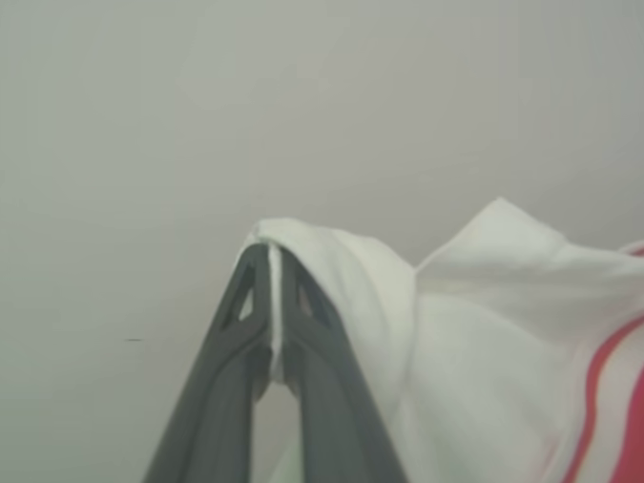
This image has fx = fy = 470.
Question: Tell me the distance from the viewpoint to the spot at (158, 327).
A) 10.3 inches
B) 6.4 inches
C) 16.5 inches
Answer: C

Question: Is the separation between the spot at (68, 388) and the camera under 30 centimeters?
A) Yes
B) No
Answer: B

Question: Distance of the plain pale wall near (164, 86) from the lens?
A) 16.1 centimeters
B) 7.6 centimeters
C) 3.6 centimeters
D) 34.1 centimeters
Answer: D

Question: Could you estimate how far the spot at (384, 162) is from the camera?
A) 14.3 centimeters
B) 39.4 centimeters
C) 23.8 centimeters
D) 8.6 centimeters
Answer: B

